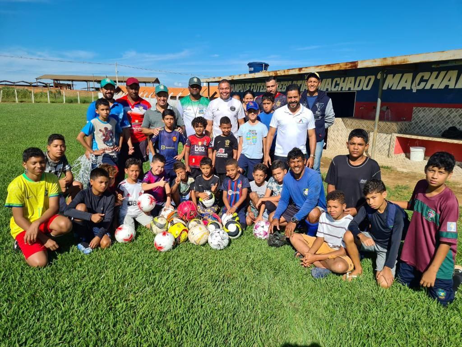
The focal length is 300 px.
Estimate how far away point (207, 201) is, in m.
5.512
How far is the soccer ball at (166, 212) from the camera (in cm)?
508.2
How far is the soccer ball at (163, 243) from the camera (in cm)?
432.8
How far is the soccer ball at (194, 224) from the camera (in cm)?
482.8
